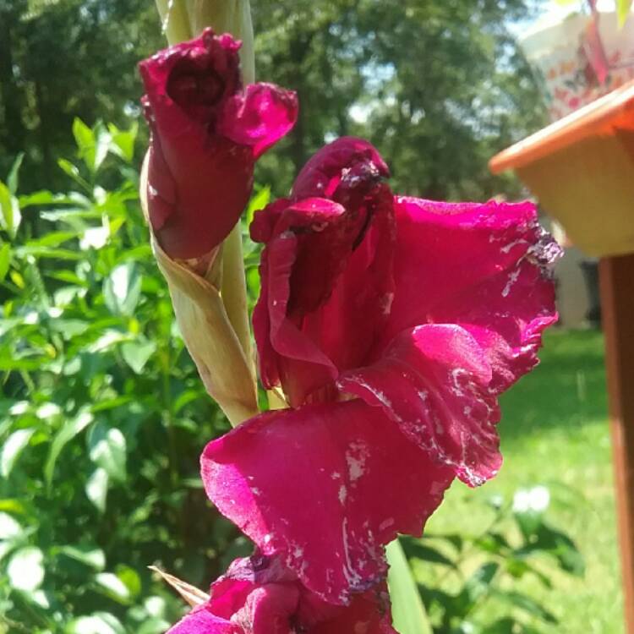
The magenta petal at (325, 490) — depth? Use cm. 36.0cm.
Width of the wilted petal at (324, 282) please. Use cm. The wilted petal at (324, 282): about 4.0cm.
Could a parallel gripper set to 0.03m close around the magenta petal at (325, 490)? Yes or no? No.
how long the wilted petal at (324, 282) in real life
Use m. Looks like 0.074m.
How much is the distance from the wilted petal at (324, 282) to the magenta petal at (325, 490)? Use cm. Close to 7.0cm.
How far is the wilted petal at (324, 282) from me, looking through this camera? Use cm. About 40.1cm from the camera.
